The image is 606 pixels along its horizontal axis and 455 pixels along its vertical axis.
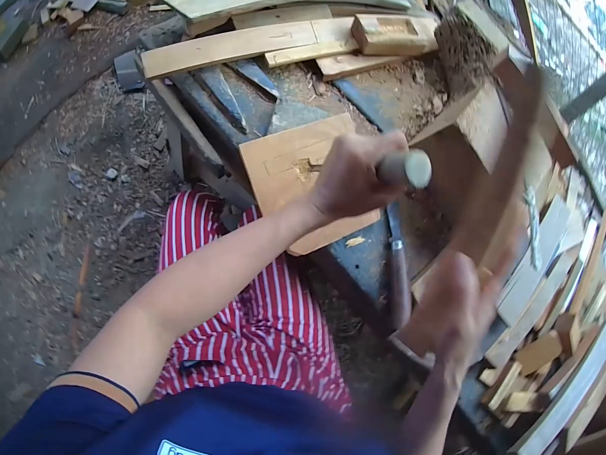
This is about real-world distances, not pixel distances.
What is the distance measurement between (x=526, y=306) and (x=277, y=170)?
0.508 meters

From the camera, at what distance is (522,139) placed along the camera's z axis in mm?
201

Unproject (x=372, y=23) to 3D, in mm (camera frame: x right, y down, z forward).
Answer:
(145, -372, 486)

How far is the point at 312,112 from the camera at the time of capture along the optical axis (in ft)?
1.597

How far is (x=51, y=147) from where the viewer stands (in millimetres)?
965

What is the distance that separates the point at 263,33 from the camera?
480mm

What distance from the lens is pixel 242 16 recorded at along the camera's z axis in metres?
0.506

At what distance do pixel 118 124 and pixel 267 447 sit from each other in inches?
49.00

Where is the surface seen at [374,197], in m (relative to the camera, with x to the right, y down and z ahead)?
(0.069, -0.028, 0.294)

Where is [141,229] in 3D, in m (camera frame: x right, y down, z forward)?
(-0.581, 0.015, 1.035)

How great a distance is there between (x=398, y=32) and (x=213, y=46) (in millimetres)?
356

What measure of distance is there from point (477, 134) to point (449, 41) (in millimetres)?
271

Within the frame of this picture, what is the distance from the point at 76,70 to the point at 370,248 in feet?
4.559

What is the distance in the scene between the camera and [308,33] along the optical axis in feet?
1.644

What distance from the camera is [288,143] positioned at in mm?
459

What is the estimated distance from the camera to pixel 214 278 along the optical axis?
280 mm

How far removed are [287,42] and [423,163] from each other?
400mm

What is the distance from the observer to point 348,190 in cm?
29.2
